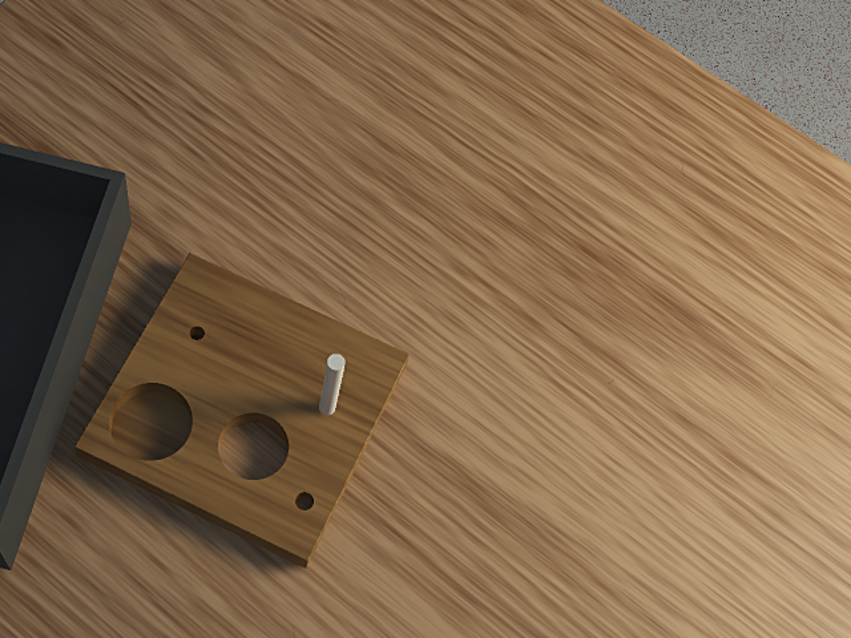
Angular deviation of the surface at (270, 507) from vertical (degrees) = 90
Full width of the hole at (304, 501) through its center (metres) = 0.010
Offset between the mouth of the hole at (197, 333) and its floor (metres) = 0.012
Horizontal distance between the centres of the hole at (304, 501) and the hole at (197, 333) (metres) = 0.113
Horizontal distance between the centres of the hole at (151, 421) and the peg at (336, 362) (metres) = 0.096
